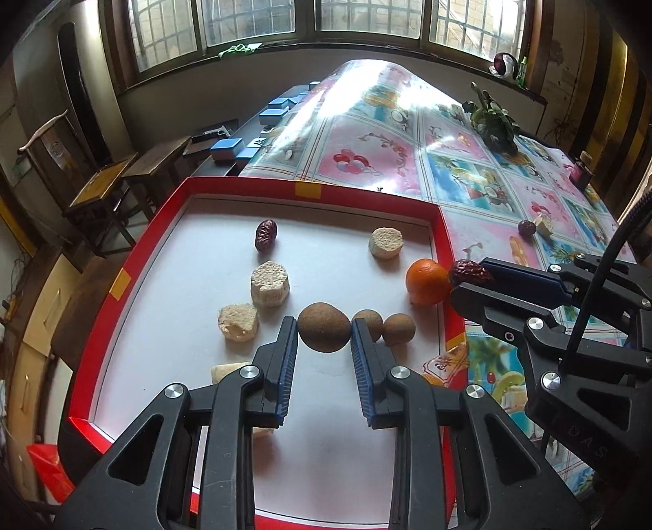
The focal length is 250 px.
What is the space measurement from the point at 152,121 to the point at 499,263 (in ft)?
6.20

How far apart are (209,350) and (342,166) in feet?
0.81

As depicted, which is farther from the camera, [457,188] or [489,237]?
[457,188]

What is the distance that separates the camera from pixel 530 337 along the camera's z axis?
0.224 ft

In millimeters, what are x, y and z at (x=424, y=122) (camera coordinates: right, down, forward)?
(181, -258, 372)

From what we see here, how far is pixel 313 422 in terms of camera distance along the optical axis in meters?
0.13

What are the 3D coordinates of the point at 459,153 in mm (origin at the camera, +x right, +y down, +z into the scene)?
(226, -188, 343)

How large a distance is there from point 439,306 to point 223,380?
0.16m

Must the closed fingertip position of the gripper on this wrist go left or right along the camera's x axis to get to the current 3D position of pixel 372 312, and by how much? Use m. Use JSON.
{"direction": "right", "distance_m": 0.032}

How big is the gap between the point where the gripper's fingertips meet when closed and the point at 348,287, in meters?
0.06

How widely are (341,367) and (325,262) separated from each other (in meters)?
0.09

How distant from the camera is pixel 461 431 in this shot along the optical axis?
0.189ft

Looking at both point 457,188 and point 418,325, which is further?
point 457,188

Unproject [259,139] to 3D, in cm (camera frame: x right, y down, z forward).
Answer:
(-9.2, -18.4, 32.4)

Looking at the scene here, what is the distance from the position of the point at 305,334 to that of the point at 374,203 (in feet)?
0.51

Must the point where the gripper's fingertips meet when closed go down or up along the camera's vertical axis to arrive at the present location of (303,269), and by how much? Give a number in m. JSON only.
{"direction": "up", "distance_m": 0.032}

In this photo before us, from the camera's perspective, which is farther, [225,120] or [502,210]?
[225,120]

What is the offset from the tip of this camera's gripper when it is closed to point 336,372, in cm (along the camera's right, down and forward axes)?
(0.9, 3.3, 2.0)

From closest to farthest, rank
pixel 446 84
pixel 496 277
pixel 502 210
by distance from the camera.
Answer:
pixel 496 277
pixel 502 210
pixel 446 84

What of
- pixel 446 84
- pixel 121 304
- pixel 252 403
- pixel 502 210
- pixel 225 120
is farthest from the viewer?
pixel 225 120

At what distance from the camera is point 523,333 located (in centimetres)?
7.3

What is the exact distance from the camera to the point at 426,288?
0.535 feet

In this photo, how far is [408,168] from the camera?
30.8 centimetres

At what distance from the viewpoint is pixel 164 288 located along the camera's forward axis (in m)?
0.18

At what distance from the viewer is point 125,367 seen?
0.452ft

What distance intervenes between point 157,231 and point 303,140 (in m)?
0.20

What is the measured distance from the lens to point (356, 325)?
11.3 centimetres
